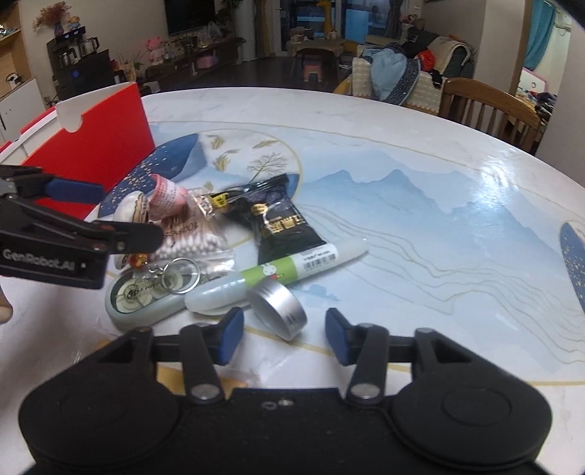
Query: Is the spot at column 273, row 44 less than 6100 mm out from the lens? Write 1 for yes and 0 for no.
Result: 1
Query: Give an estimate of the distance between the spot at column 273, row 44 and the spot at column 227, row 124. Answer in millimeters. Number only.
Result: 4821
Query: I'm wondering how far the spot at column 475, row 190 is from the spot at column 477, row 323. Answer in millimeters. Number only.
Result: 189
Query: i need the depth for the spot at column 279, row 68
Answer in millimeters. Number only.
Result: 3272
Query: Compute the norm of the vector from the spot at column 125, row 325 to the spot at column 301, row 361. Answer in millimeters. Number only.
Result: 127
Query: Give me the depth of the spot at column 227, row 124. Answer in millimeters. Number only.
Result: 382
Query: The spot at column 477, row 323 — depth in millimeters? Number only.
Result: 169
